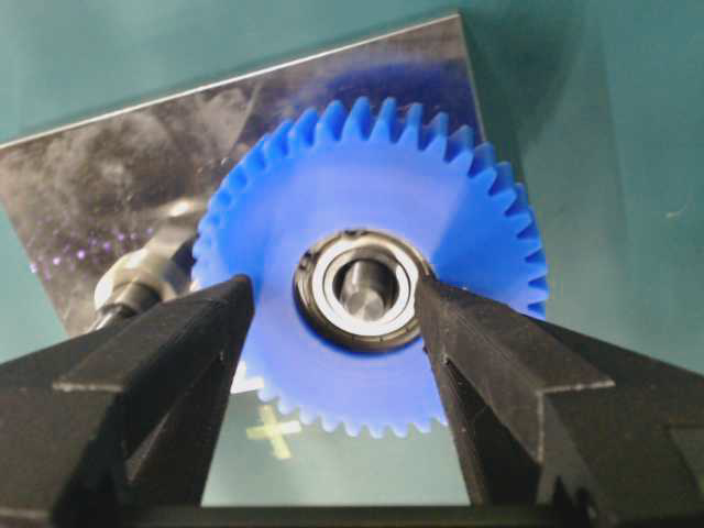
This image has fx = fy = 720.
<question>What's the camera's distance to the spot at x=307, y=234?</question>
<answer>6.4 inches.</answer>
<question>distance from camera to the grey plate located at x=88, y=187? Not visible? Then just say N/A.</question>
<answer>8.6 inches.</answer>
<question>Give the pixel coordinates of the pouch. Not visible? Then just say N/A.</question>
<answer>N/A</answer>
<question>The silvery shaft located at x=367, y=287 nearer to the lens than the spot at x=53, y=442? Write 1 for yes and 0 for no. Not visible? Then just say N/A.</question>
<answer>0.</answer>
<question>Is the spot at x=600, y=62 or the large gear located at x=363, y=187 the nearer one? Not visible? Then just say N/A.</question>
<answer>The large gear located at x=363, y=187.</answer>
